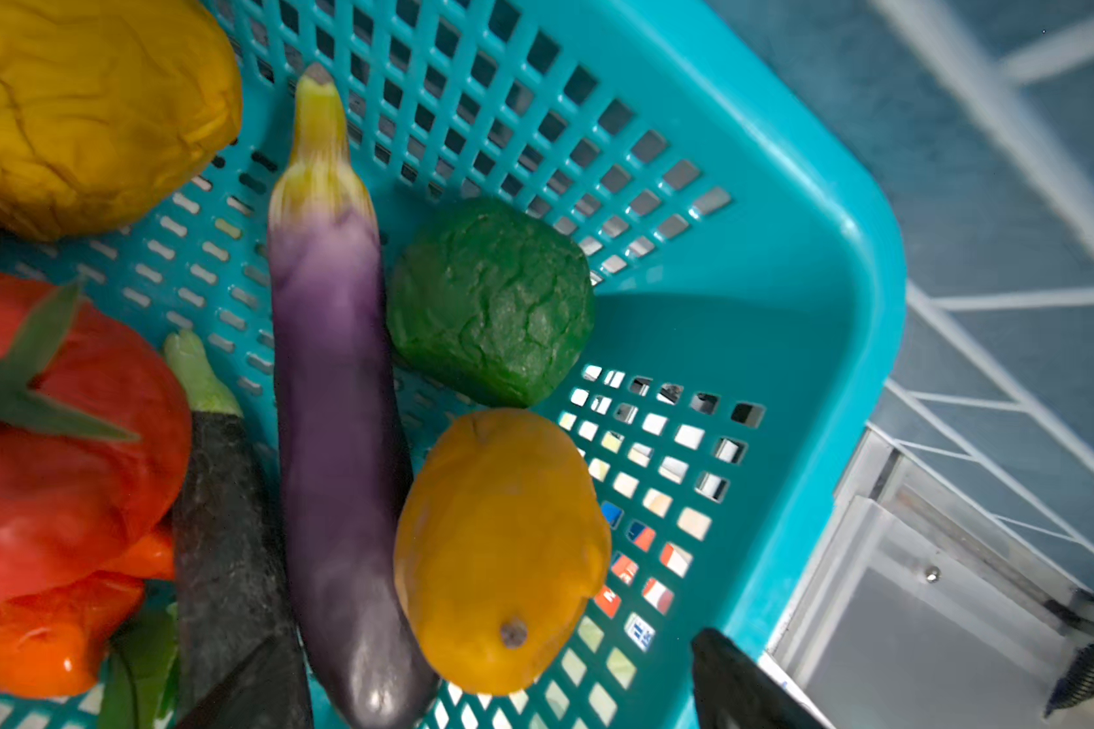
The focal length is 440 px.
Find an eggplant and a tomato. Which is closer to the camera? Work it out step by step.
Eggplant: pixel (342, 438), depth ≈ 14.1 cm
Tomato: pixel (6, 514), depth ≈ 8.9 cm
Compare the depths: 8.9 < 14.1
Closer to the camera: tomato
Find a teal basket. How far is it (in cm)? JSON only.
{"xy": [599, 109], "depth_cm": 10.4}
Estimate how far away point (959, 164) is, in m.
0.09
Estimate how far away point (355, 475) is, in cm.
14.2
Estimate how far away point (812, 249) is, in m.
0.11
